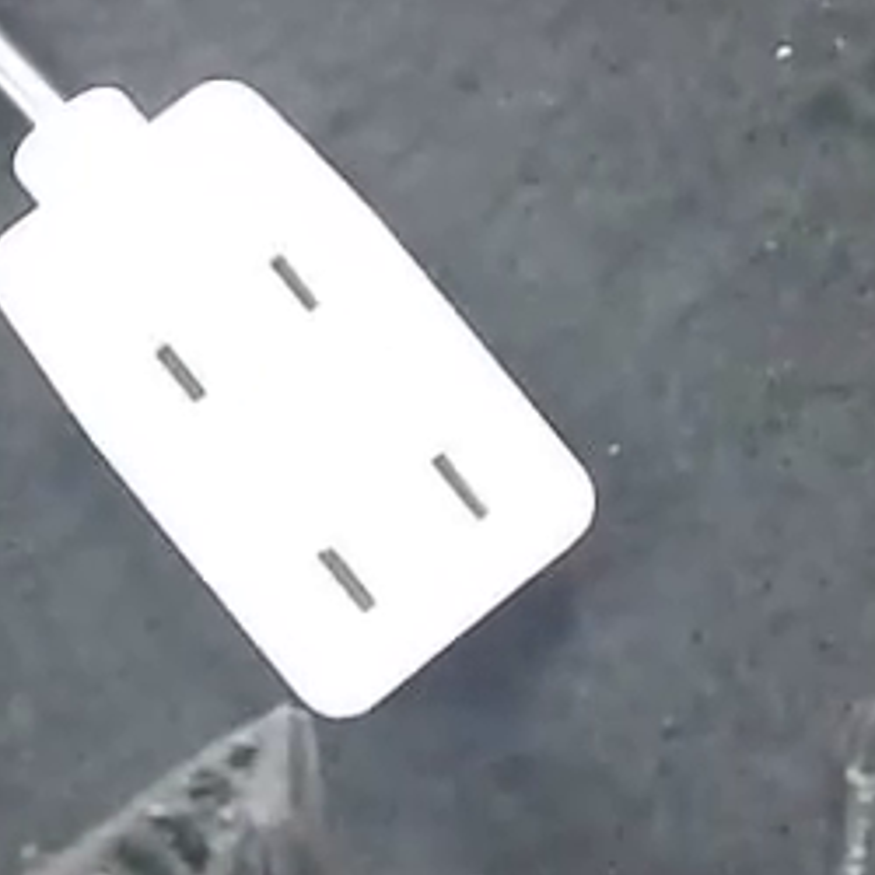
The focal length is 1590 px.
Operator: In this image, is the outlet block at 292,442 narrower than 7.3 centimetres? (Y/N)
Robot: Y
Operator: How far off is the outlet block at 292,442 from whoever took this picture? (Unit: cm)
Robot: 12.9 centimetres
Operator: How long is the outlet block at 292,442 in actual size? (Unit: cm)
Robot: 5.6 centimetres
